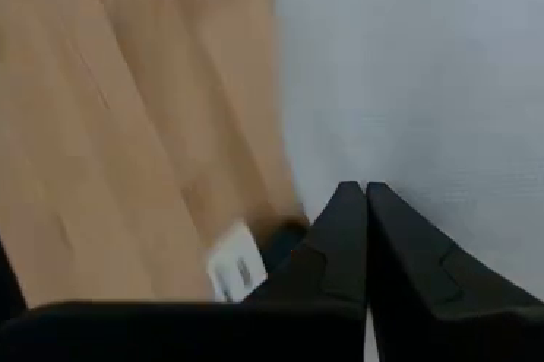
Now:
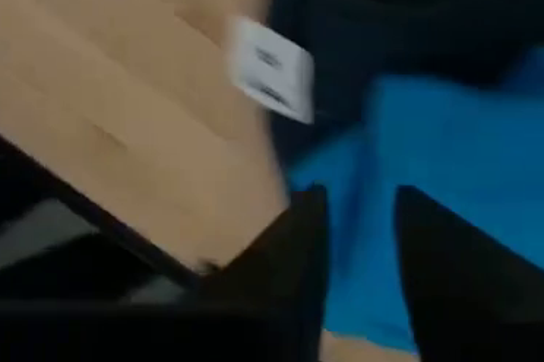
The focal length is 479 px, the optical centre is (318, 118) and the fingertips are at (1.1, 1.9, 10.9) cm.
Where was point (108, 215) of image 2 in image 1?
[6, 259]
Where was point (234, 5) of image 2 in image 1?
[230, 213]
